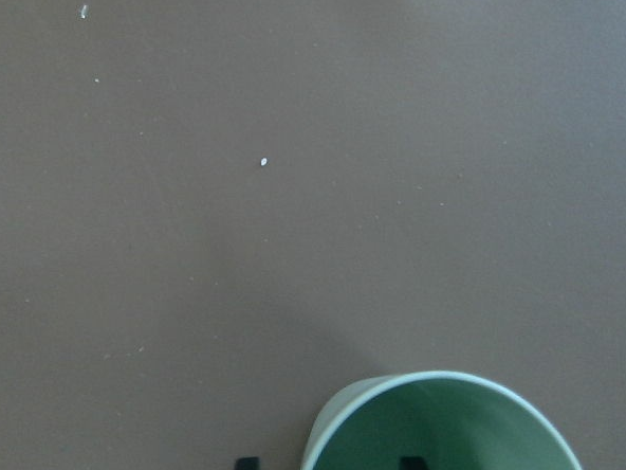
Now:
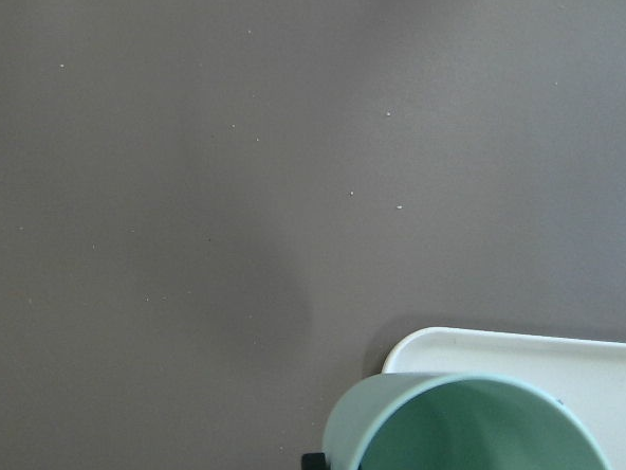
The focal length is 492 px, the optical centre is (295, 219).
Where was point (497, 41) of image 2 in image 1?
out of view
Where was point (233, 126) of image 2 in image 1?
out of view
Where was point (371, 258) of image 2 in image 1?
out of view
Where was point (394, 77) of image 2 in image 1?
out of view
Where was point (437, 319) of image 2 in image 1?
out of view
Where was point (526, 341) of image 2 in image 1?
out of view
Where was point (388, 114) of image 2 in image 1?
out of view
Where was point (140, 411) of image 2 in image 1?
out of view
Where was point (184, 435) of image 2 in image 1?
out of view
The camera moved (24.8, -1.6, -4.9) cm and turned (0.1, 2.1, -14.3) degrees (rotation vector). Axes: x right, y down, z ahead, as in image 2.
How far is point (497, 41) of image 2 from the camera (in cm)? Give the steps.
Same point in image 1: out of view, so can't triangulate
Depth by eye ≈ 33.9 cm
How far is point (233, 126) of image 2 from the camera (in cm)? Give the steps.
Same point in image 1: out of view, so can't triangulate
Depth by eye ≈ 30.5 cm
